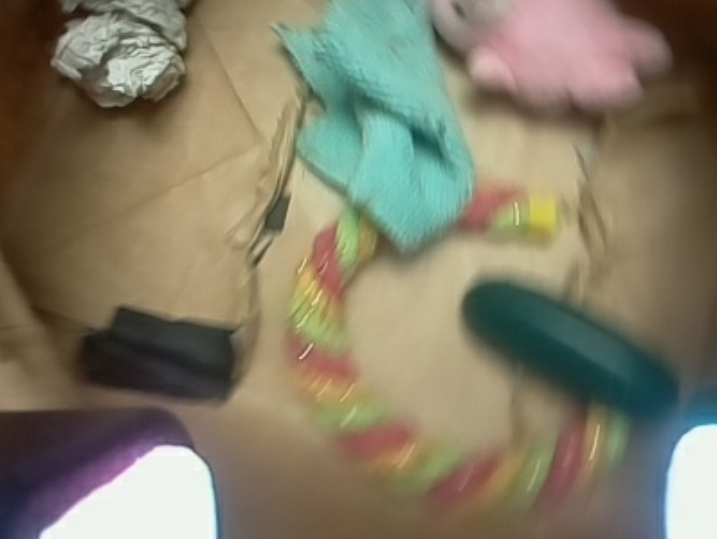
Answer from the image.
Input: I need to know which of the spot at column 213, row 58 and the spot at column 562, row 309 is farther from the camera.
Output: The spot at column 213, row 58 is the more distant one.
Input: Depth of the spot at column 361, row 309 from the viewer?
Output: Its depth is about 21.4 centimetres.
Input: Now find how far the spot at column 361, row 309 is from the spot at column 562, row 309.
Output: Approximately 7.0 centimetres.
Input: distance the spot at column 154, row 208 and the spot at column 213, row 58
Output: Around 6.2 centimetres.
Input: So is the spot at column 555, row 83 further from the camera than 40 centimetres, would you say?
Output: no
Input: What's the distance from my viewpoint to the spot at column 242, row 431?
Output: The spot at column 242, row 431 sits about 20.4 centimetres away.
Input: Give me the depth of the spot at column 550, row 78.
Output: I'd say 19.9 centimetres.
